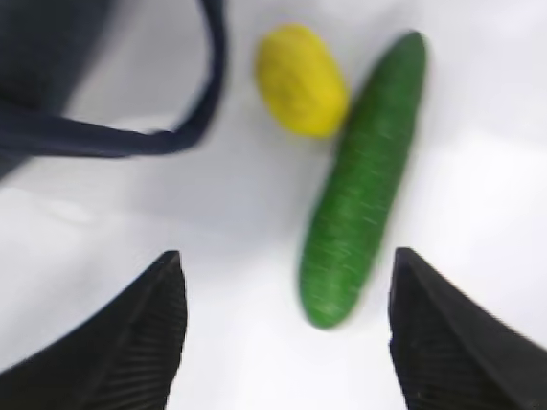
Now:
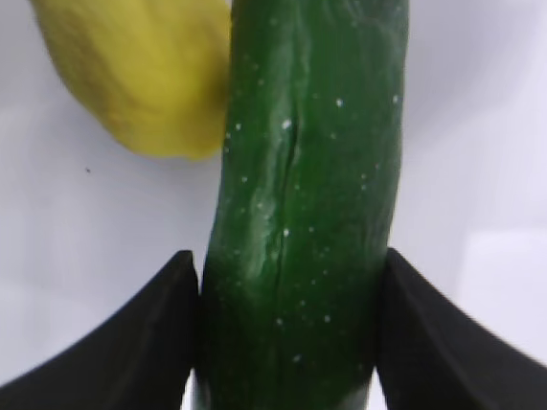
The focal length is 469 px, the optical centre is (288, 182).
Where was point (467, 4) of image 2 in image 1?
out of view
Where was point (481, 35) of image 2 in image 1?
out of view
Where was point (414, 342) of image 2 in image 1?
on the gripper
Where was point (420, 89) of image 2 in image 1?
out of view
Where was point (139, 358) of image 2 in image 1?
on the gripper
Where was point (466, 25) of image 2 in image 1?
out of view
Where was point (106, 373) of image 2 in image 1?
on the gripper
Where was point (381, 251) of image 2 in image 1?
on the gripper
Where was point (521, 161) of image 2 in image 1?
out of view
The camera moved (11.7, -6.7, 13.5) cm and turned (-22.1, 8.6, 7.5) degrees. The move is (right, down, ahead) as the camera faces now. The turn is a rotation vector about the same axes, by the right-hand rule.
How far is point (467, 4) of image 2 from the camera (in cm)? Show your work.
Match in image 1: out of view, so can't triangulate
Depth: about 14.4 cm
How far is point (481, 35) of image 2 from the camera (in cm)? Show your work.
Match in image 1: out of view, so can't triangulate
Depth: about 14.4 cm
